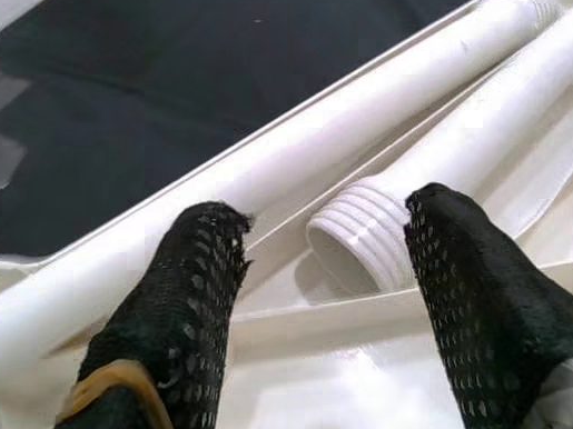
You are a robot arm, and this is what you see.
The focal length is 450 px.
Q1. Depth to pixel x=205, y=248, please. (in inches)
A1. The depth is 3.1 inches.

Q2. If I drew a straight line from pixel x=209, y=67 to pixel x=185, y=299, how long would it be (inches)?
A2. Best guess: 10.4 inches.

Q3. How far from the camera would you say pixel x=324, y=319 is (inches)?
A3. It's about 6.9 inches away.

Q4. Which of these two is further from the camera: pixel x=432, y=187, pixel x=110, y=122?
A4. Farther: pixel x=110, y=122

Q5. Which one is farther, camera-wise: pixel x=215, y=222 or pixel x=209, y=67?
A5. Pixel x=209, y=67 is further.

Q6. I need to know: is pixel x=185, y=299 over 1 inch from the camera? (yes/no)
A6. yes

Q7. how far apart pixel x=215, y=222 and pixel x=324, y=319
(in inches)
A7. They're about 4.0 inches apart.

